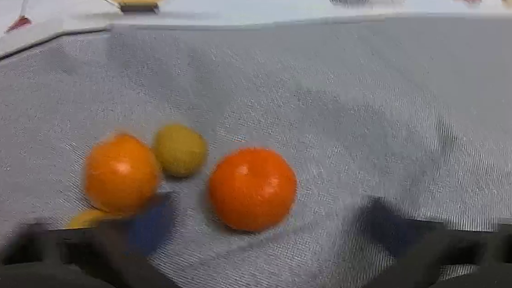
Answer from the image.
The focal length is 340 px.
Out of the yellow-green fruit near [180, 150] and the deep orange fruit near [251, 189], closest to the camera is the deep orange fruit.
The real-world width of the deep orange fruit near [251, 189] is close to 3.7 cm.
